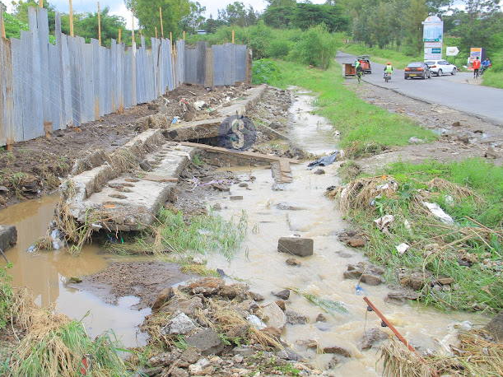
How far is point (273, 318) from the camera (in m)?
3.703
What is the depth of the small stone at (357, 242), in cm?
540.6
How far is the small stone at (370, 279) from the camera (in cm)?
452.0
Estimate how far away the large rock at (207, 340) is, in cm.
319.7
